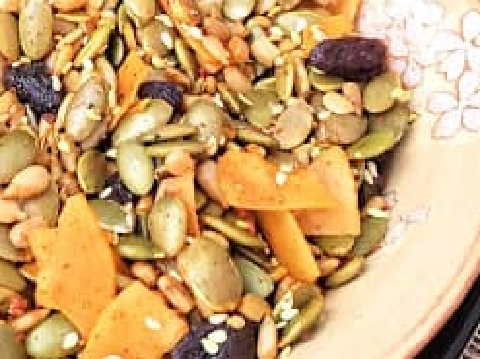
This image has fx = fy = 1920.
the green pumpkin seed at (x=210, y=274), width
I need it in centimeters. 0.8 cm
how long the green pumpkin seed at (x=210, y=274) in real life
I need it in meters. 0.013 m
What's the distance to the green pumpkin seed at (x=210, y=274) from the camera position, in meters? 0.319 m
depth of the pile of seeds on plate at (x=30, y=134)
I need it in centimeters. 33.8 cm
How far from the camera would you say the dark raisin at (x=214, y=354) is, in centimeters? 31.1 cm
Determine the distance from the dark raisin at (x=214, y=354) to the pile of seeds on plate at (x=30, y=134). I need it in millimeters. 52 mm
